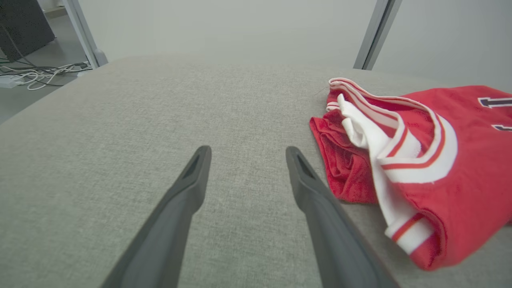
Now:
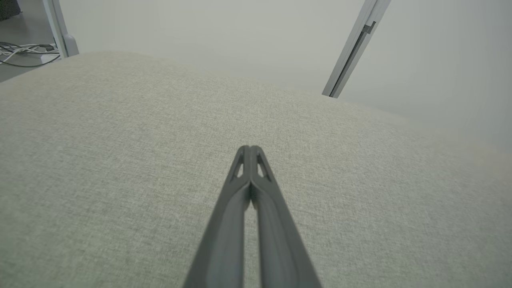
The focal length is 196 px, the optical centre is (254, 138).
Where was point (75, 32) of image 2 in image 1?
[104, 46]
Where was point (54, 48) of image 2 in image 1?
[87, 65]
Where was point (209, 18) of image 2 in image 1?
[224, 9]
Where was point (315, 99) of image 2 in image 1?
[347, 73]
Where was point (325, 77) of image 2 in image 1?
[353, 51]
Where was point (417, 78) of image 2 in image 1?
[461, 38]
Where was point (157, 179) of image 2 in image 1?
hidden
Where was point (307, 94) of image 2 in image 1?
[337, 69]
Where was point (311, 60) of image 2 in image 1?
[335, 36]
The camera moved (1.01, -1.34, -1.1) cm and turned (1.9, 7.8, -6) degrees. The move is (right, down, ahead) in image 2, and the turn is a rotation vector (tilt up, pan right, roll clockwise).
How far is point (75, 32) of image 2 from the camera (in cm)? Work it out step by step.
In image 1: (104, 46)
Lens distortion: too large to triangulate
Depth ≈ 71.0 cm
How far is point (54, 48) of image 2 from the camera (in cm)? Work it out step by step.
In image 1: (87, 65)
Lens distortion: too large to triangulate
Depth ≈ 98.4 cm
